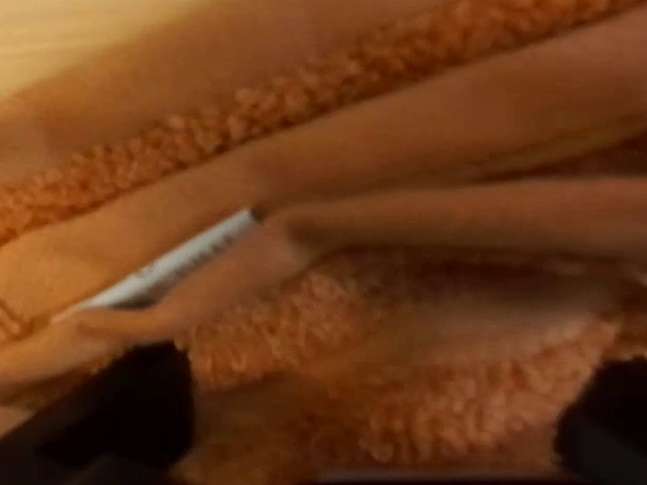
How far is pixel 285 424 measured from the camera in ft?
0.44

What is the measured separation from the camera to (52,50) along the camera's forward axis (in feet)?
0.38

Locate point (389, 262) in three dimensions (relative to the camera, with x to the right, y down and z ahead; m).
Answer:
(0.010, 0.003, 0.128)

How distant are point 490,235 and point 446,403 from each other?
3.0 cm

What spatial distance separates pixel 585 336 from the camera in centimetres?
13.0

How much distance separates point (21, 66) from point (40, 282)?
37 mm

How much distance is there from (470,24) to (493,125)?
0.051ft

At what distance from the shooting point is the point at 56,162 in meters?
0.12

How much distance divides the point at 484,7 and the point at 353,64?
0.065 ft

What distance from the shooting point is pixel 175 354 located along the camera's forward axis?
12.6 cm

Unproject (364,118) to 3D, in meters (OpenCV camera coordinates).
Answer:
(0.006, -0.019, 0.119)

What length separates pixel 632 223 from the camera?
0.12 meters

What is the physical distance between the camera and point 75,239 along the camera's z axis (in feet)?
0.41

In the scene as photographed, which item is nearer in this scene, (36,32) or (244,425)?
(36,32)

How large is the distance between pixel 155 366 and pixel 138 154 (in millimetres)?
35

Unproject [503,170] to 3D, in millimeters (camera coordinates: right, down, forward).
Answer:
(27, -11, 123)

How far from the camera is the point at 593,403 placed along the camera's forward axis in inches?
4.94

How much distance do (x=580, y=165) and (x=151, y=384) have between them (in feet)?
0.24

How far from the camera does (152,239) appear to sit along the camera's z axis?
125 mm
